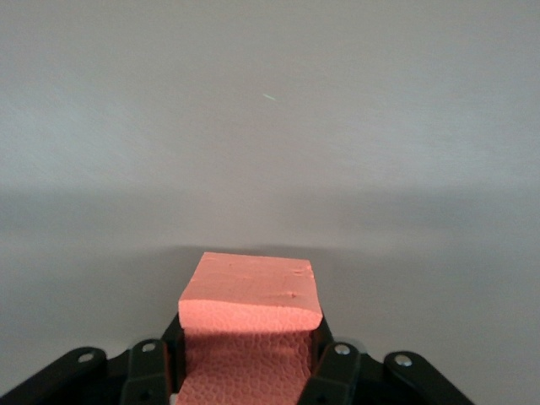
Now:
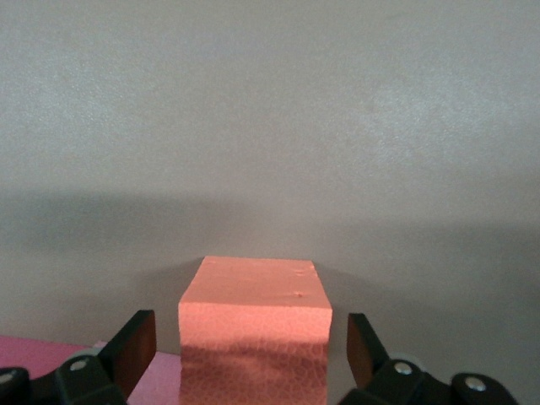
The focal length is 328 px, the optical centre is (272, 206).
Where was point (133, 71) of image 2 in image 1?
[407, 326]
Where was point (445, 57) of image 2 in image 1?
out of view
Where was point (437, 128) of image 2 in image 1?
out of view
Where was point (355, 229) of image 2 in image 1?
out of view
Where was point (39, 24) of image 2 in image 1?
[348, 305]
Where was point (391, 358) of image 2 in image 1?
on the gripper
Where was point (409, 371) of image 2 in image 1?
on the gripper
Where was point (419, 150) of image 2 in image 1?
out of view
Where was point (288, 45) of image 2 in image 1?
[504, 300]
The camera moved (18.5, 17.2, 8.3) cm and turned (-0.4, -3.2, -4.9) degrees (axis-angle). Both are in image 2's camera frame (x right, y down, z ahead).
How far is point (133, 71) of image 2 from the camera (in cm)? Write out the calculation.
In image 1: (407, 326)
Lens distortion: small
Without the rotation = (407, 326) rotated by (0.4, 3.2, 4.9) degrees = (418, 338)
Disparity in x = 418 - 133 = 285 px
Pixels from centre = 418 - 272 = 146 px
Depth = (focal length * move right - pixels from centre * move ahead) / disparity = (328 * 18.5 - 146 * 8.3) / 285 = (6068 - 1211.8) / 285 = 4856.2 / 285 = 17.0 cm
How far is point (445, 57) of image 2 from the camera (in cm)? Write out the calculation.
In image 1: out of view, so can't triangulate
Depth ~ 16.8 cm
